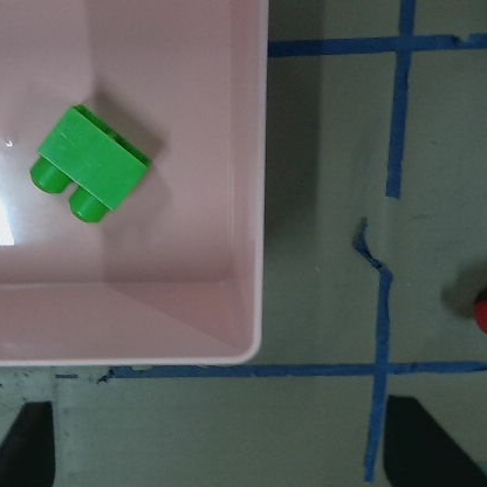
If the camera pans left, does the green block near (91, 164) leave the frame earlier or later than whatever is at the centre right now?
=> later
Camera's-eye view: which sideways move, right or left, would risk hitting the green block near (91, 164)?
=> left
